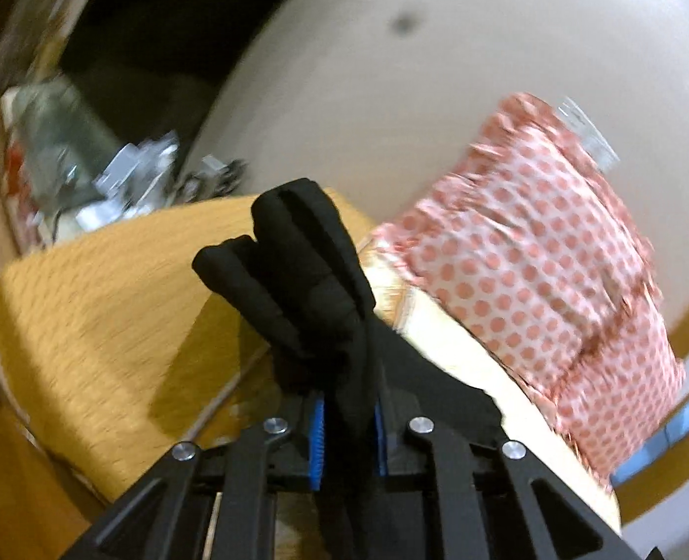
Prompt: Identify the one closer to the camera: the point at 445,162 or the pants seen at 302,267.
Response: The pants seen at 302,267.

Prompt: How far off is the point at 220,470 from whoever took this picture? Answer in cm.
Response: 6.1 cm.

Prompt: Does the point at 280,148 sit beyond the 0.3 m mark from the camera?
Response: Yep.

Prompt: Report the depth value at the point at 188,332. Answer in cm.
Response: 17.5 cm.

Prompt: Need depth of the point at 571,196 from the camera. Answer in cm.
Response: 43.1 cm.

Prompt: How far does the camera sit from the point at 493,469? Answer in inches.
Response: 2.3 in.

